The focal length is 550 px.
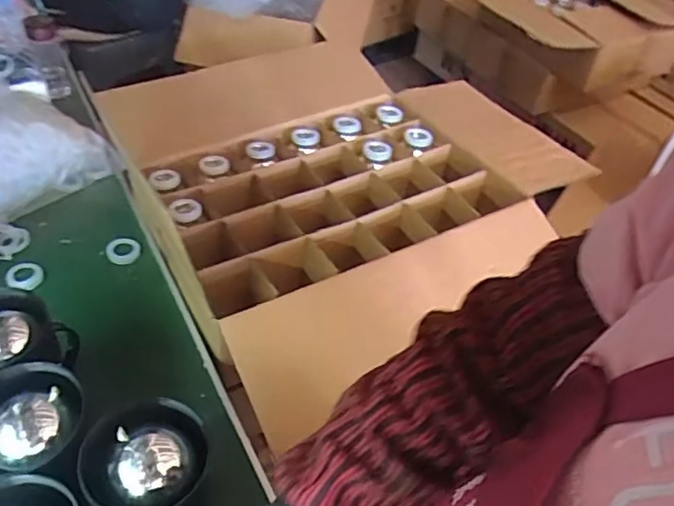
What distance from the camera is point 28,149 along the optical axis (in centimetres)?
88.0

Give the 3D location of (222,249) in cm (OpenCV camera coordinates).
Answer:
(-20.6, -0.6, 98.1)

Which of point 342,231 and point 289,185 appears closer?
point 342,231

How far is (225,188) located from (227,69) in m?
0.34

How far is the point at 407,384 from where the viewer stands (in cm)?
40.1

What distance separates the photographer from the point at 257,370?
826 millimetres

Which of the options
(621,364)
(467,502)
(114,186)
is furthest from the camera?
(114,186)

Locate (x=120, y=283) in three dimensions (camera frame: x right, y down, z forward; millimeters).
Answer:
(-368, 51, 914)

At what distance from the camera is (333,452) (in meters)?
0.40

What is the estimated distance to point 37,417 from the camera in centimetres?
56.6

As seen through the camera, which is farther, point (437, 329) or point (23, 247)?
point (23, 247)

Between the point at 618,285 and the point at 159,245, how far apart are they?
76.4 cm

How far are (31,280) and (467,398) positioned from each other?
0.74 m

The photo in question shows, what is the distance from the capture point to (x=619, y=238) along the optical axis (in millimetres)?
298

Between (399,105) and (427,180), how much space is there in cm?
18.5

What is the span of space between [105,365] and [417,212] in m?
0.60

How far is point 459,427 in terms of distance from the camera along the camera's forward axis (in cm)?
39.2

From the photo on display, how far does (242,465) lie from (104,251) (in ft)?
1.43

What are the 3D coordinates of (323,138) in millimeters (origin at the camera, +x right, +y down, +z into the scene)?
(-29, -242, 1170)

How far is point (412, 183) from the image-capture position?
117.4 cm

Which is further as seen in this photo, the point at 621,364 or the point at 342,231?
the point at 342,231

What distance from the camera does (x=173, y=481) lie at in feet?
1.78

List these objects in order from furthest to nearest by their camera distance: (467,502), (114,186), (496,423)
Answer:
(114,186)
(496,423)
(467,502)
